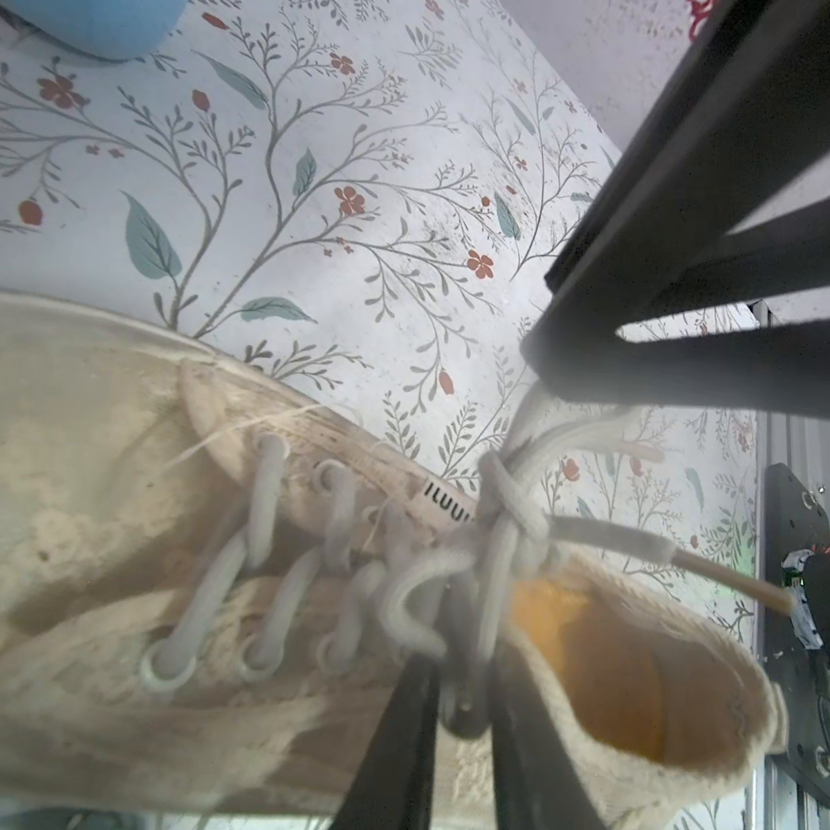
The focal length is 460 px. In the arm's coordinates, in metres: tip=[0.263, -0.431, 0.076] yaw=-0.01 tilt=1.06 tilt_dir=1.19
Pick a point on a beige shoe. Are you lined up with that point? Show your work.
Beige shoe: at (35, 496)
Going straight down, the gripper lands at: (361, 672)
Error right in the picture ≈ -0.082 m
Error up in the picture ≈ 0.027 m
Picture right, in the arm's axes = (cos(yaw), sin(yaw)) = (cos(-0.01), sin(-0.01)) = (1.000, -0.010)
Picture up, in the arm's axes = (-sin(yaw), cos(yaw)) = (0.010, 1.000)
Move = error right · picture right + error up · picture up = -0.082 · (1.000, -0.010) + 0.027 · (0.010, 1.000) = (-0.082, 0.028) m
New position = tip + move = (0.263, -0.431) + (-0.082, 0.028) = (0.181, -0.403) m
Distance to move = √((-0.082)² + 0.028²) = 0.087 m
Lined up (within 0.02 m)? 0.087 ≥ 0.02, so no
